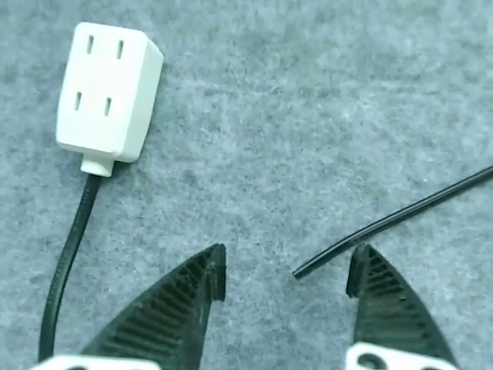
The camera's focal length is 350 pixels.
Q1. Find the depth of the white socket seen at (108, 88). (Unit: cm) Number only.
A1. 13.2

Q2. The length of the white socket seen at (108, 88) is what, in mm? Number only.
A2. 58

